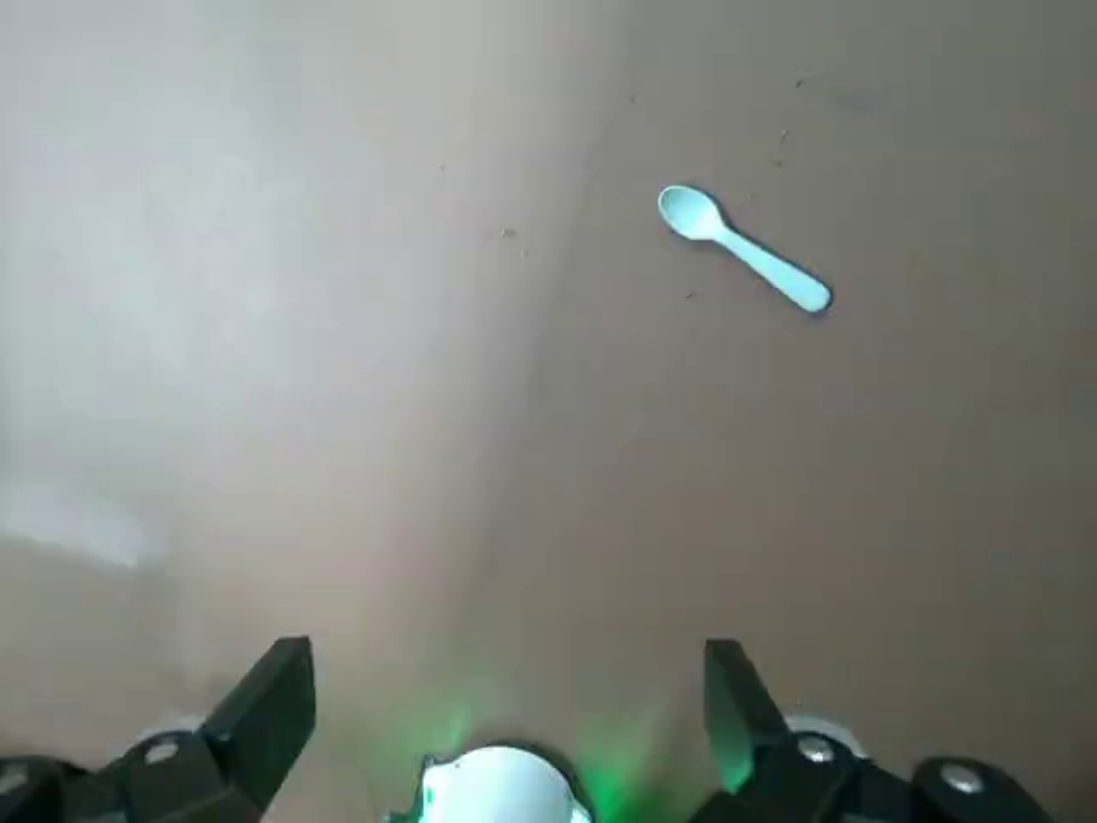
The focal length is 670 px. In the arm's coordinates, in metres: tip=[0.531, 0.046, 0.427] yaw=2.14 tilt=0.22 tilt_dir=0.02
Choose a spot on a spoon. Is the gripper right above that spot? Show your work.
Spoon: pixel (691, 213)
Where the gripper would land: (598, 331)
Offset right in the image ≈ 0.072 m
Offset up in the image ≈ 0.094 m
Image right, in the arm's axes = (cos(yaw), sin(yaw)) = (cos(2.14), sin(2.14)) = (-0.539, 0.842)
Image up, in the arm's axes = (-sin(yaw), cos(yaw)) = (-0.842, -0.539)
Move = offset right × image right + offset up × image up = 0.072 × (-0.539, 0.842) + 0.094 × (-0.842, -0.539) = (-0.118, 0.010) m
New position = tip + move = (0.531, 0.046) + (-0.118, 0.010) = (0.413, 0.056) m
Distance to move = √((-0.118)² + 0.010²) = 0.118 m
Lined up (within 0.02 m)? 0.118 ≥ 0.02, so no
